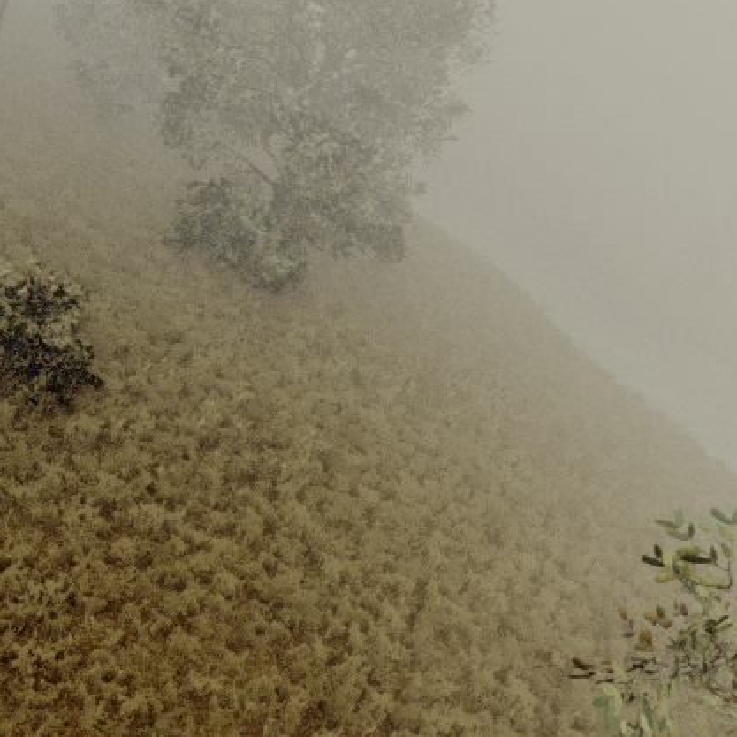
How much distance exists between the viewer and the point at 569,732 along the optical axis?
1025 cm

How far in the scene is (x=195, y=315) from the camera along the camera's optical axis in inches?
689

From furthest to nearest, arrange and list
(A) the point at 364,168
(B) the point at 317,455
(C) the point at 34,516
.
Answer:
(A) the point at 364,168 > (B) the point at 317,455 > (C) the point at 34,516

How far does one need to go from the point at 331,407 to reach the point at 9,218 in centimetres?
1199

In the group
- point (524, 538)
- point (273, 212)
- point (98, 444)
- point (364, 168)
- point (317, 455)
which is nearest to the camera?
point (98, 444)

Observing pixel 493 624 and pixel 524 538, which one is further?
pixel 524 538

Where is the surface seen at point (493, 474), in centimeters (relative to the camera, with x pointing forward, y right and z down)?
(1678, 369, 311)

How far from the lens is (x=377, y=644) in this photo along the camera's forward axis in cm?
1008

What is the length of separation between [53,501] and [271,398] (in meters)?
5.68

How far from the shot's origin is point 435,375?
20.5 metres

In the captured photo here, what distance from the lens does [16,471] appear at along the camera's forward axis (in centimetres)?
1045

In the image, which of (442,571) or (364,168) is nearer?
(442,571)

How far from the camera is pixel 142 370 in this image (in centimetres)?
1375

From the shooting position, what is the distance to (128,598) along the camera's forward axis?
9475 millimetres

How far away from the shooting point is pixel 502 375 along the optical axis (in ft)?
76.5

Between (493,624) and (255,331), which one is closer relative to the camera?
(493,624)

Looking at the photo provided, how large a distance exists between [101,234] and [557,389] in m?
19.3

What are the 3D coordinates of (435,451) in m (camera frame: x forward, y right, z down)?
(16.88, 1.99, 2.45)

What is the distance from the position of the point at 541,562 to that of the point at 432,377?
734cm

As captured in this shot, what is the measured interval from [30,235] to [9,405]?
8.14 meters

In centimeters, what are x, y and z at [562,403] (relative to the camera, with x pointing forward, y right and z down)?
(2388, 815, 147)
